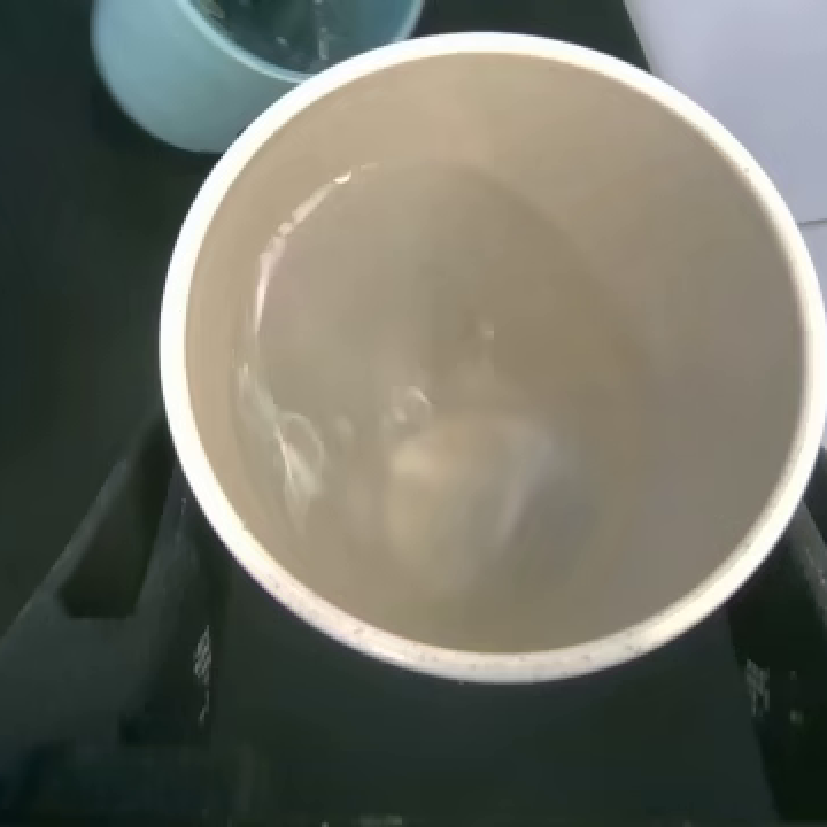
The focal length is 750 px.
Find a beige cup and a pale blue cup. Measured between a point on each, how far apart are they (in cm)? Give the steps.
Beige cup: at (444, 191), depth ≈ 10.9 cm
Pale blue cup: at (187, 81), depth ≈ 19.3 cm
Difference in the image plane ≈ 8.4 cm
Depth difference = 19.3 - 10.9 = 8.4 cm
Total distance = √(difference in the image plane² + depth difference²) = √(8.4² + 8.4²) = 11.9 cm
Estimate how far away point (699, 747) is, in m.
0.445
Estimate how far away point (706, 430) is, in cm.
9.7
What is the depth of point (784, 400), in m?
0.083
